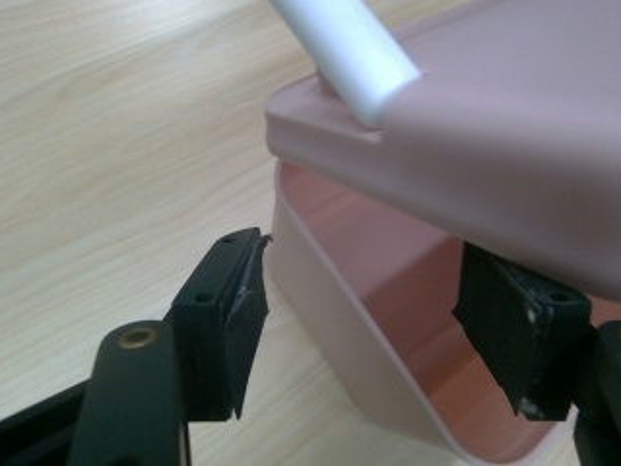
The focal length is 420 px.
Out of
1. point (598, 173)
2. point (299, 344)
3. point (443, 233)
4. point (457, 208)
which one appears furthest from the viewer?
point (443, 233)

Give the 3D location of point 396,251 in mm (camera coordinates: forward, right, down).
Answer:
(311, 64, 14)

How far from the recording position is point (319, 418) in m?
0.266

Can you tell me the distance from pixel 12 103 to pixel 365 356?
30.1 centimetres

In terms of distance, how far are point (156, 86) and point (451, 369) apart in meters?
0.302

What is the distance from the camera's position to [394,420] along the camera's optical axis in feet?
0.727

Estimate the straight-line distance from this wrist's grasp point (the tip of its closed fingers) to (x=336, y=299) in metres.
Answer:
0.094

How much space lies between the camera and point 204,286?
78 millimetres

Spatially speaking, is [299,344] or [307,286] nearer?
[307,286]

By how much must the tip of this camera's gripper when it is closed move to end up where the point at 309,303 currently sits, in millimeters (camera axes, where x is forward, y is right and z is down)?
(133, -13, 34)

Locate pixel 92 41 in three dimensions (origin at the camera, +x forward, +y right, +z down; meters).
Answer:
(0.333, -0.171, -0.150)

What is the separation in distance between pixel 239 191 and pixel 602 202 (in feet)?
0.880

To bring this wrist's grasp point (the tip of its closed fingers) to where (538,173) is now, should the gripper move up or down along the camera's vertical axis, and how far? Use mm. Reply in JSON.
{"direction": "up", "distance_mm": 17}

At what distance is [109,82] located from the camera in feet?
1.060

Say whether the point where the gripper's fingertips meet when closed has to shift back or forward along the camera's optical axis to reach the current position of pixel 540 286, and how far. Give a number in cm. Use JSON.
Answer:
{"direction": "back", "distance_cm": 4.0}

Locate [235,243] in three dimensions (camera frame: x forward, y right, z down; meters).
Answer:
(0.094, -0.016, 0.002)

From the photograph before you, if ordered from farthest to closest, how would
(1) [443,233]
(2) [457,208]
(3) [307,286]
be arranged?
(1) [443,233]
(3) [307,286]
(2) [457,208]

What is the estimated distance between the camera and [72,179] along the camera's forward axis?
0.293m

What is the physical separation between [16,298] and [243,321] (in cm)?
24.3

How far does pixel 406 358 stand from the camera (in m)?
0.283

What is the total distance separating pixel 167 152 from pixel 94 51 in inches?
4.18

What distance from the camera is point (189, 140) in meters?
0.318

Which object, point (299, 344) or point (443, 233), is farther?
point (443, 233)

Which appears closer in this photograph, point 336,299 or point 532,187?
point 532,187

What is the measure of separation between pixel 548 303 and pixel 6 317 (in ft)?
0.962

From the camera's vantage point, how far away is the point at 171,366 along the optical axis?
6.2 centimetres

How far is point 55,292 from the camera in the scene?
26.5cm
